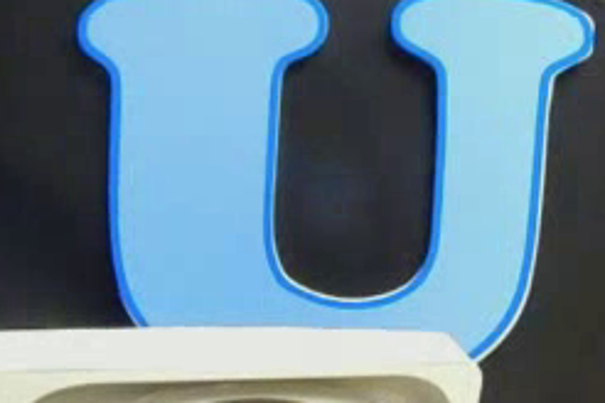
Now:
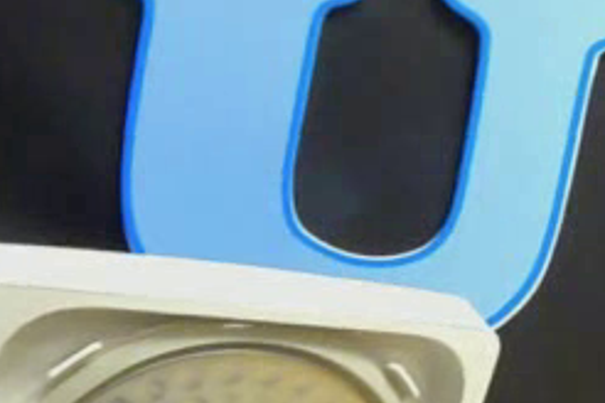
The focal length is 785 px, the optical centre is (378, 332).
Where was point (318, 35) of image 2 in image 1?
[280, 90]
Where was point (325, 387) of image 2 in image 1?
out of view
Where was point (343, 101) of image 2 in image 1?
[313, 151]
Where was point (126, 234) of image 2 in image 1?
[123, 301]
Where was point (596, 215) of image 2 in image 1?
[570, 234]
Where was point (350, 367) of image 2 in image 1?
out of view
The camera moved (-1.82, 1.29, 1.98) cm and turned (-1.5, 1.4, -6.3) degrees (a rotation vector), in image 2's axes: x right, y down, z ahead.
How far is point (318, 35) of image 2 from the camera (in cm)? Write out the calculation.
Same point in image 1: (280, 90)
Lens distortion: too large to triangulate
Estimated depth ≈ 46.7 cm
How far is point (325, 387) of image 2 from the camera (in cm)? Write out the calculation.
Same point in image 1: out of view, so can't triangulate
Estimated depth ≈ 35.1 cm
